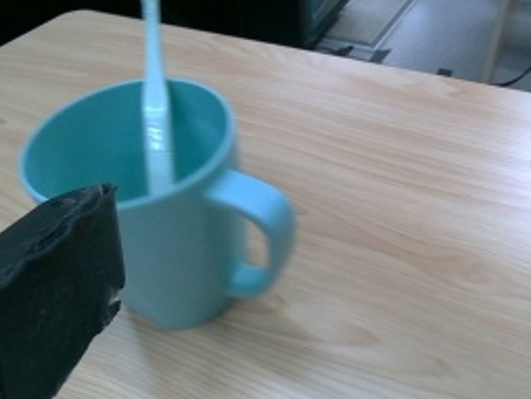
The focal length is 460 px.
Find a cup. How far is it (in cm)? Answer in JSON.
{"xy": [191, 272], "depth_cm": 19.8}
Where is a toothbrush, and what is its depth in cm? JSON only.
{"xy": [157, 134], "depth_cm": 21.1}
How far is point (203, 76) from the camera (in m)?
0.412
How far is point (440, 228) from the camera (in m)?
0.269
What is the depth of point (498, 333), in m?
0.220
